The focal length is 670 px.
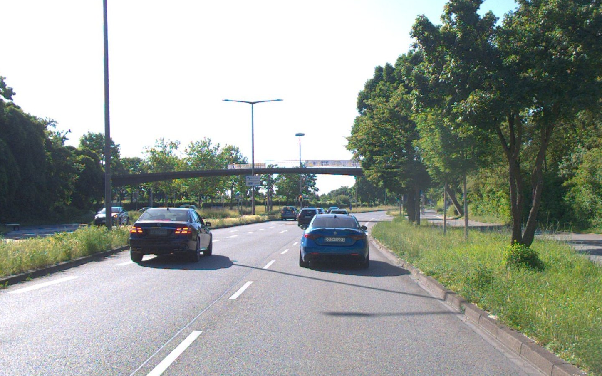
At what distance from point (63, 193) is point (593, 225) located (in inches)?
2077

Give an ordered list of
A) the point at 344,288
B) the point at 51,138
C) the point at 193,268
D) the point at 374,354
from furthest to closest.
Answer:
the point at 51,138
the point at 193,268
the point at 344,288
the point at 374,354

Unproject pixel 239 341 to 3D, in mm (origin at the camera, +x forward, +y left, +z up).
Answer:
(7966, 728, -1738)

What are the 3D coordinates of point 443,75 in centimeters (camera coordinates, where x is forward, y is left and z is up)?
(1363, -290, 218)

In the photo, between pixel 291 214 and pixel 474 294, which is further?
pixel 291 214

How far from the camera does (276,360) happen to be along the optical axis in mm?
6963

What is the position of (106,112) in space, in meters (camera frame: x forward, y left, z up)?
(27.80, 7.87, 2.90)

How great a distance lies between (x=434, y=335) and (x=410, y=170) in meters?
37.0

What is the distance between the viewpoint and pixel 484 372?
6.53 m

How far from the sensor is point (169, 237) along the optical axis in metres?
17.4

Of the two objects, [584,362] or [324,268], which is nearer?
[584,362]

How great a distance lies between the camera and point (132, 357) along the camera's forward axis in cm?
709

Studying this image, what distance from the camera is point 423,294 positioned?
12.5 m

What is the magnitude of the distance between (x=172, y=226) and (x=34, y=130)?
46.8 meters

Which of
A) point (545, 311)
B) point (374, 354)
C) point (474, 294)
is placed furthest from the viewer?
point (474, 294)

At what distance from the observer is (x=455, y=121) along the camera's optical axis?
609 inches

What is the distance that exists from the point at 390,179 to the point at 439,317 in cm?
4038

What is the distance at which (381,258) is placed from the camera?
846 inches

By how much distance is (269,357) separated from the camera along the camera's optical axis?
7079 mm

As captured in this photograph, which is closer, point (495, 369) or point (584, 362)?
point (584, 362)

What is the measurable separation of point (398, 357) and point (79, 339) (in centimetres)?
376

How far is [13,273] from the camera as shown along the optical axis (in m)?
13.8

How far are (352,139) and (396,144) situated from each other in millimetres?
6308
